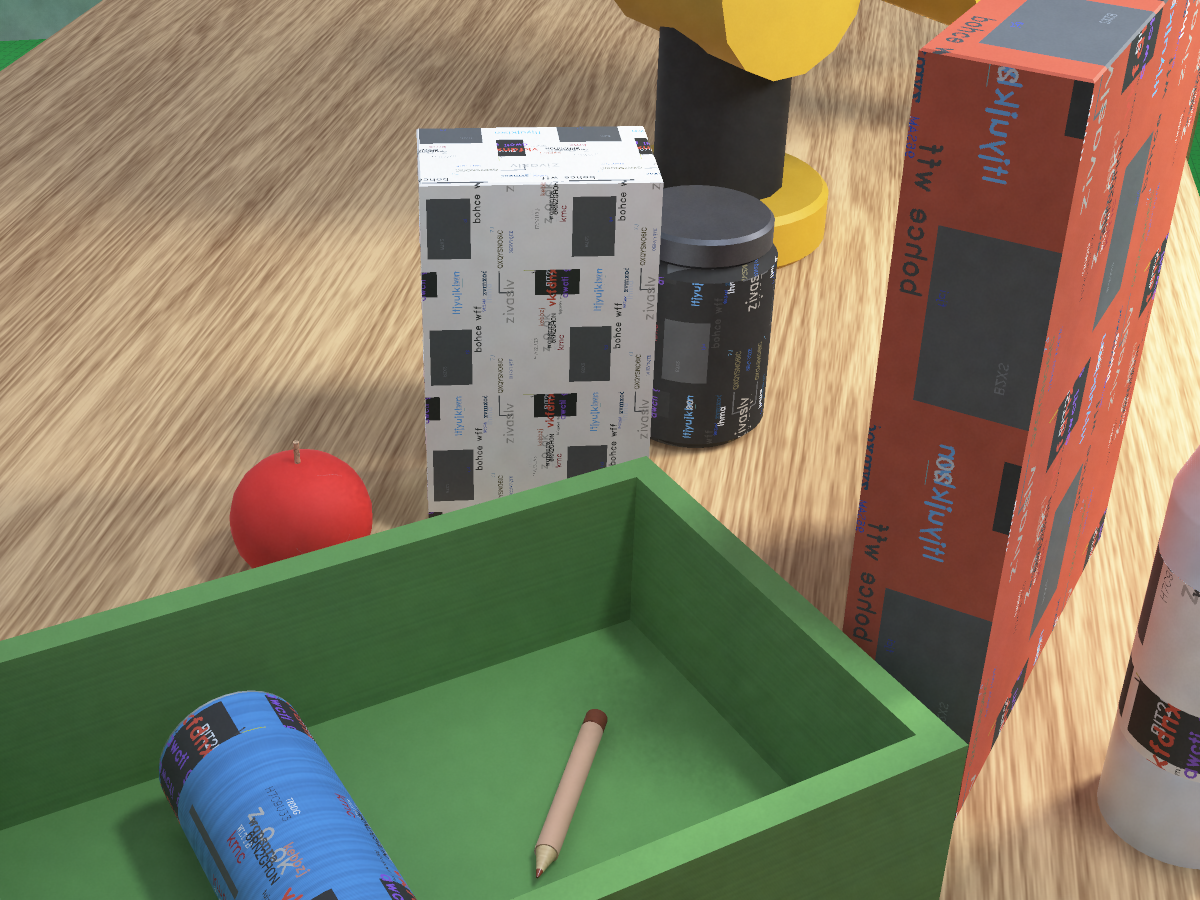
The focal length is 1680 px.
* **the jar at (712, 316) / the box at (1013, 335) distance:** 11.3 inches
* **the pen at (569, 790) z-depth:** 24.2 inches
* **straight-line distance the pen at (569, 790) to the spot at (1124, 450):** 15.2 inches
